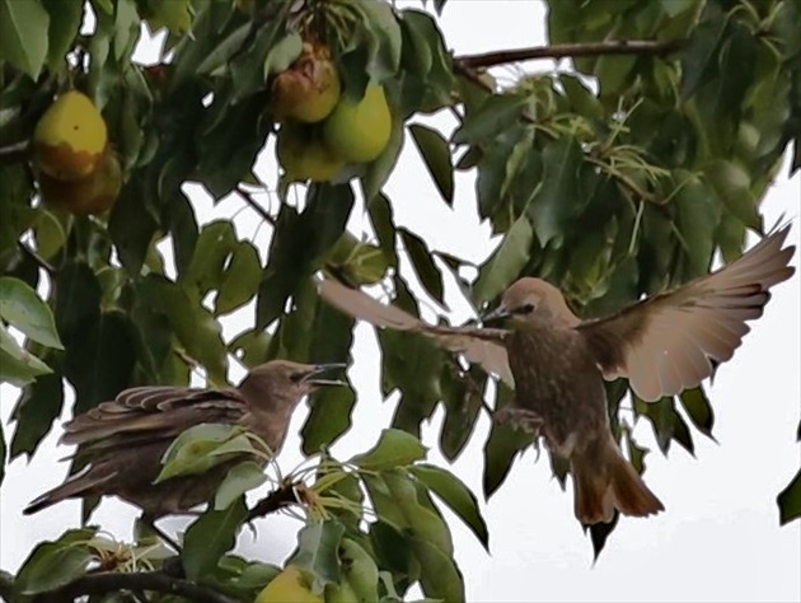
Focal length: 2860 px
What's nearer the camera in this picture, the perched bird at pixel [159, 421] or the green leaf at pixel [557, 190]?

the perched bird

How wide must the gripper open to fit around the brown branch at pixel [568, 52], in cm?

about 1.0 centimeters

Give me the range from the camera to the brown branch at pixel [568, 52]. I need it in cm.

about 199.4 centimeters

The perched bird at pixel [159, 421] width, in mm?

about 66 millimeters

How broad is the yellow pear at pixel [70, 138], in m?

about 0.045 meters

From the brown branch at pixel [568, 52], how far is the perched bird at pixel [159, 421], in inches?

about 23.2 inches

